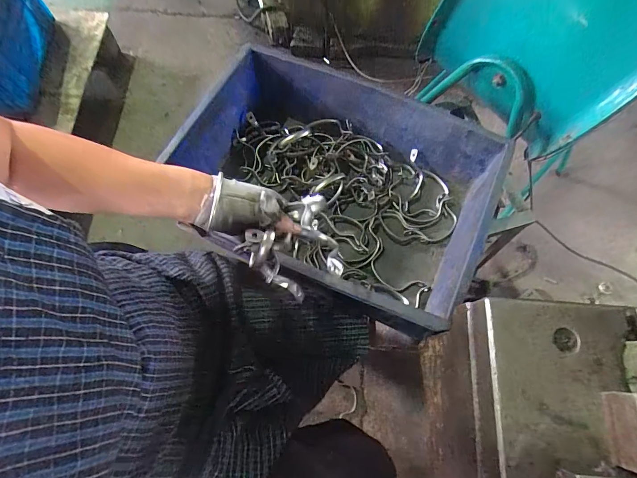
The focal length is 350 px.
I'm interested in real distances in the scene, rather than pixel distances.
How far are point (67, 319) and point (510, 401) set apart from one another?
1.206 ft

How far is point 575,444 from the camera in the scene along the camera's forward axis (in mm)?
316

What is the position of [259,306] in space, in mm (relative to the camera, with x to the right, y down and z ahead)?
(-87, 101, 525)

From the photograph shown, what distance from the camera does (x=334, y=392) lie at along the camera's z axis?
1045 mm

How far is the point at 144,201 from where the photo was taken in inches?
14.32

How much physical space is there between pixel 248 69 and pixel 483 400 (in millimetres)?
639

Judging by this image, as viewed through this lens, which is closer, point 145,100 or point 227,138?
point 227,138

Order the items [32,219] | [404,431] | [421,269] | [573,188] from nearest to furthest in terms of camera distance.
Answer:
[32,219], [421,269], [404,431], [573,188]

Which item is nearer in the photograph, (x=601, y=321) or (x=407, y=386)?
(x=601, y=321)

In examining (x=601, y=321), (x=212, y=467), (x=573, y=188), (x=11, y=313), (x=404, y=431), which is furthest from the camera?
(x=573, y=188)

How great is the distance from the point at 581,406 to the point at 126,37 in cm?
160.1

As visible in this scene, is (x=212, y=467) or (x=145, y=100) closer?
(x=212, y=467)

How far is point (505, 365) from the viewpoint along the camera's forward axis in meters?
0.339

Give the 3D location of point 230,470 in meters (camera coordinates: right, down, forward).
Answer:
(-0.102, 0.269, 0.411)

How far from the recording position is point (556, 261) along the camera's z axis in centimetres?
118.2

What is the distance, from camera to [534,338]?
346 mm

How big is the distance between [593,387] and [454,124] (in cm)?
42.6

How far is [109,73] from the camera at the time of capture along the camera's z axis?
1.328 metres

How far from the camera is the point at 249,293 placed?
52.8 centimetres

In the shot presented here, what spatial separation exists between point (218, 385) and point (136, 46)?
131.9cm

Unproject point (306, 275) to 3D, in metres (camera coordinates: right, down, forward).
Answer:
(-0.017, 0.052, 0.507)

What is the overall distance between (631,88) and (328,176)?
19.48 inches

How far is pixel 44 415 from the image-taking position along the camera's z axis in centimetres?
20.2
